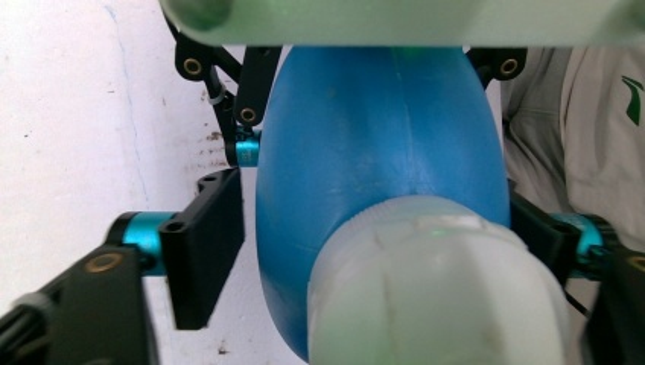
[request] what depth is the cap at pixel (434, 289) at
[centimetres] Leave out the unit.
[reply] 4.9
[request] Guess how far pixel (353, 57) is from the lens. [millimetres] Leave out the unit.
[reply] 74
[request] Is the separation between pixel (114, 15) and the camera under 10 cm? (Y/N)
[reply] N
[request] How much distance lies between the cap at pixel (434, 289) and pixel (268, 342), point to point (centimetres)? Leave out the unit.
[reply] 26.9
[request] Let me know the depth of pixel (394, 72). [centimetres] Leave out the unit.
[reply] 7.3
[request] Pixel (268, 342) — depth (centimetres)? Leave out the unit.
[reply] 28.1
